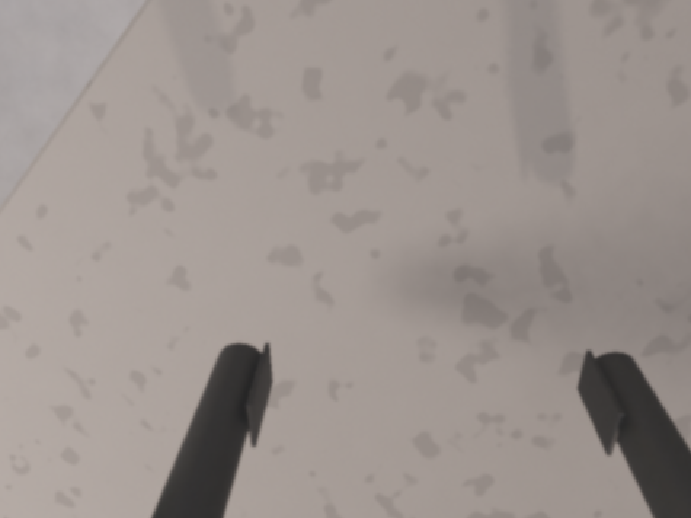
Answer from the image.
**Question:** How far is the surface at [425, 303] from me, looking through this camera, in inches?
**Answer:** 5.2 inches.

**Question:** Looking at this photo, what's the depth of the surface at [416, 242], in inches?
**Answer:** 5.0 inches.

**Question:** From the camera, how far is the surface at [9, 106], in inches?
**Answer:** 40.8 inches.

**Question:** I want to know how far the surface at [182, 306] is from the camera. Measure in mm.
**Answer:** 144 millimeters.

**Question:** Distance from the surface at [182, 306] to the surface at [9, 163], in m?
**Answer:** 1.115 meters.

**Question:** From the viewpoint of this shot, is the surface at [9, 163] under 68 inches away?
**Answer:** Yes.

